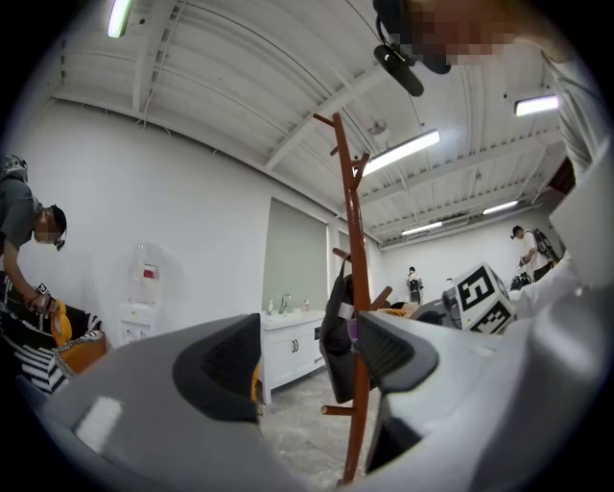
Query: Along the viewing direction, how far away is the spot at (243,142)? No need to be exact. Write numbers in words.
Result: five feet
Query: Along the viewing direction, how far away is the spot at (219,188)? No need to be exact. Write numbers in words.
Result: five feet
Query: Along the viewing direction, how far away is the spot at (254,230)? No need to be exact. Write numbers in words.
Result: six feet
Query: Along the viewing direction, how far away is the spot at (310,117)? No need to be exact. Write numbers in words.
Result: four feet
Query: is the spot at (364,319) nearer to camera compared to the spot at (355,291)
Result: yes
